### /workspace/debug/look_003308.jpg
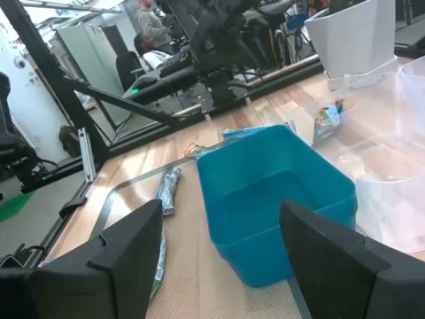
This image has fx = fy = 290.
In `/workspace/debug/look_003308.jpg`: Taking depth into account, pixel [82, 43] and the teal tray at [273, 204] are 371.1 centimetres apart.
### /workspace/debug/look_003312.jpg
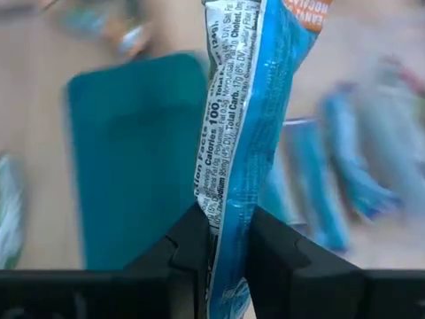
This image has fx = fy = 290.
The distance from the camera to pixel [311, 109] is 32.5 centimetres.
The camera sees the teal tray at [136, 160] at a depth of 29.6 centimetres.
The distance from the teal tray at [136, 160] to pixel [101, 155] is 3.7 centimetres.
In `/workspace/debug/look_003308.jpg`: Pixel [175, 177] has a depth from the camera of 50.6 centimetres.
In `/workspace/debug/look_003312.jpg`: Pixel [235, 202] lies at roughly 8.5 centimetres from the camera.
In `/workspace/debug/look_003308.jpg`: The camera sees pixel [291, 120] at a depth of 53.1 centimetres.
